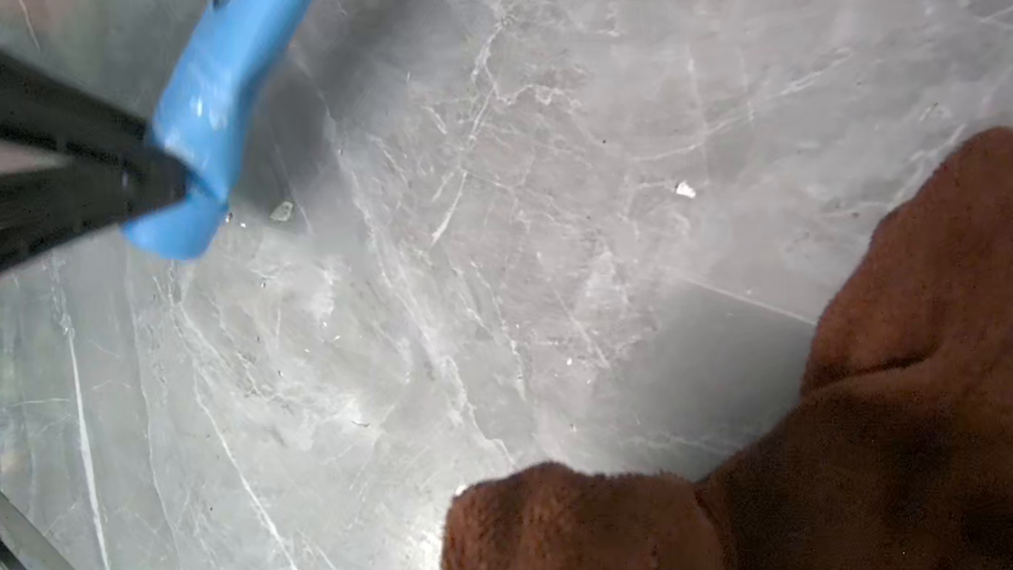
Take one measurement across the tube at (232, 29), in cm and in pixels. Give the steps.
Physical size ≈ 2.8 cm
Endpoints: (202, 16), (282, 52)
Size in pixels = √((282 - 202)² + (52 - 16)²) = 88 px
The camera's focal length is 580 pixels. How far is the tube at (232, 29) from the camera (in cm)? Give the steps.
Depth = focal length · physical size / size in pixels = 580 · 2.8 / 88 = 18.5 cm
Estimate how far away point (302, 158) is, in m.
0.257
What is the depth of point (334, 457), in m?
0.224
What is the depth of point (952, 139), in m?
0.146
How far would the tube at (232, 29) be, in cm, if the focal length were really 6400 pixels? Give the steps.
Depth = focal length · physical size / size in pixels = 6400 · 2.8 / 88 = 203.6 cm
